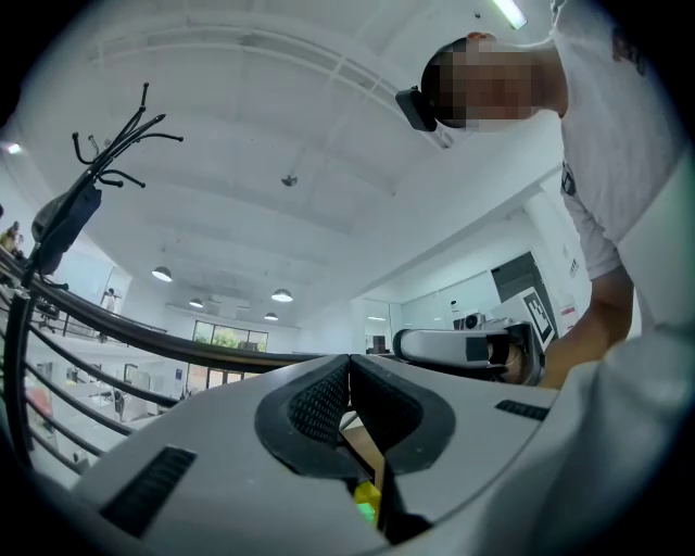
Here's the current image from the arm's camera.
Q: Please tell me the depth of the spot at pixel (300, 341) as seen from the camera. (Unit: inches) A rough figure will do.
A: 303
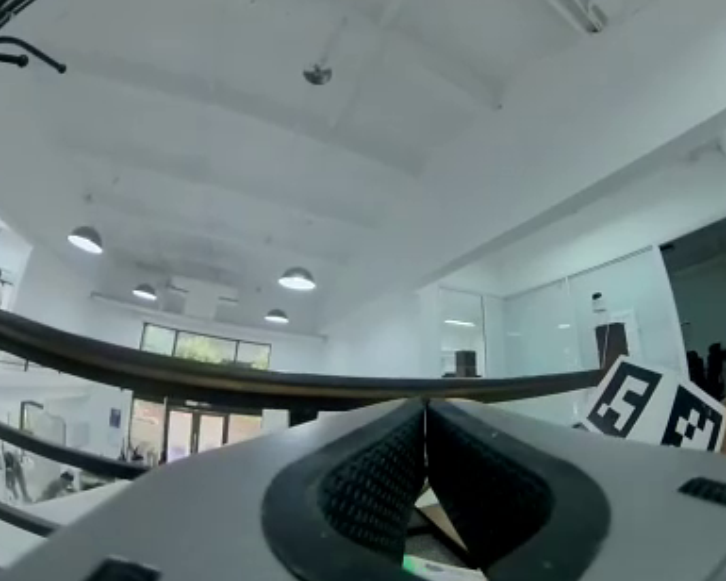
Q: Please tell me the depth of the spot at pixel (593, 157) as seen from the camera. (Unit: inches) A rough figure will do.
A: 68
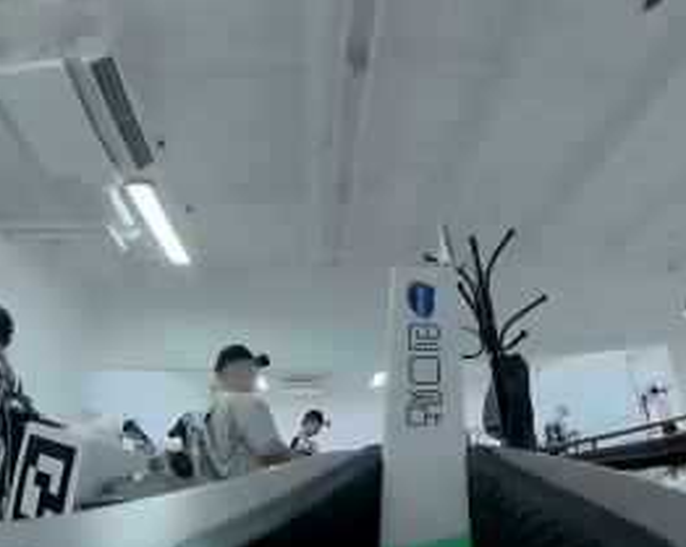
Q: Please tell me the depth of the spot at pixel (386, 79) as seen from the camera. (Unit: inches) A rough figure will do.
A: 127
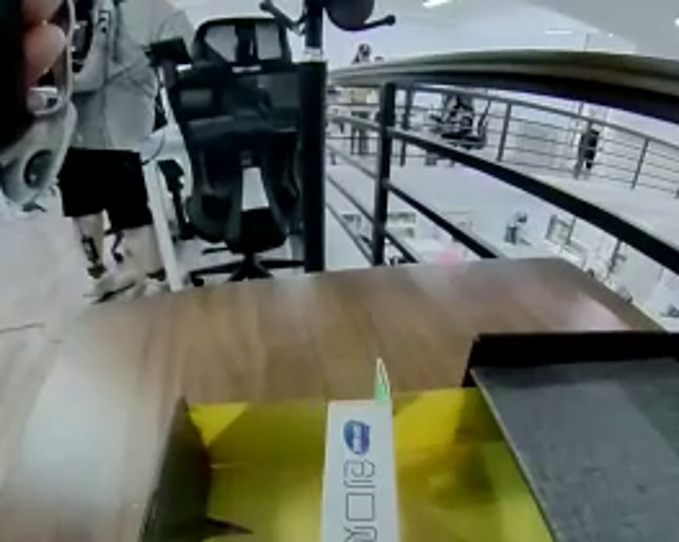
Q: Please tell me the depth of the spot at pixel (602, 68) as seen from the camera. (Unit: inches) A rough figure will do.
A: 18
